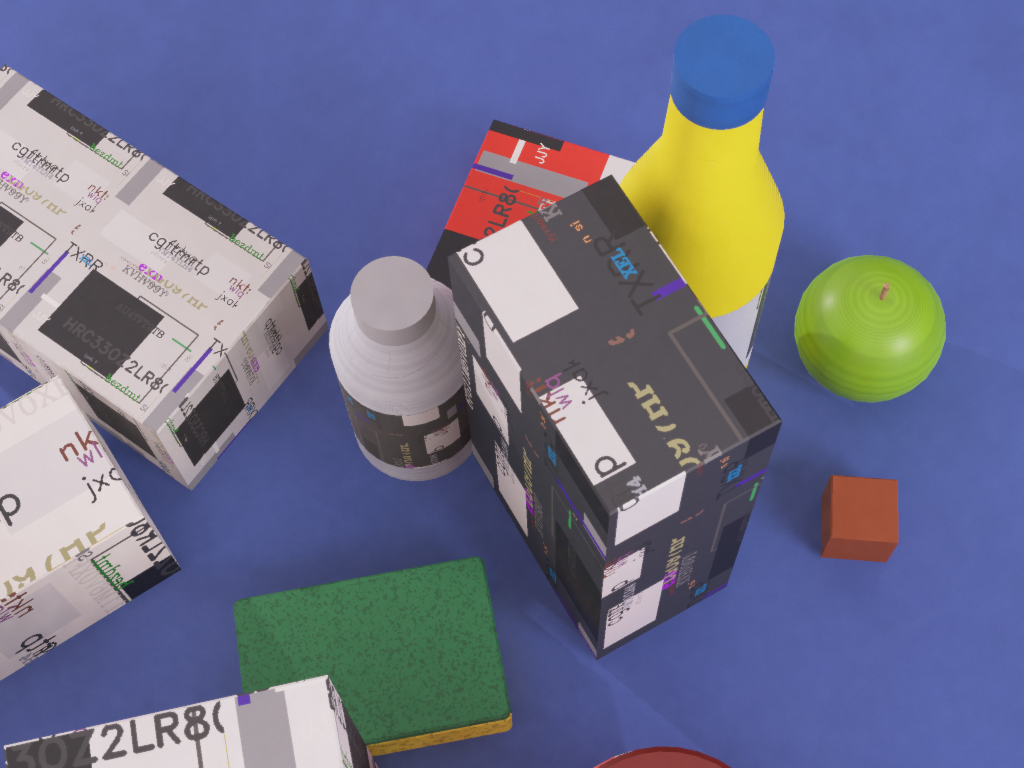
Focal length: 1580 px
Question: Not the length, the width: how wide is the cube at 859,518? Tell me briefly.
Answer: Close to 0.030 metres.

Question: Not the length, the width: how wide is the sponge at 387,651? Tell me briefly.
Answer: Close to 0.068 metres.

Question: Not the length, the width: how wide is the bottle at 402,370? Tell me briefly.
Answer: Close to 0.047 metres.

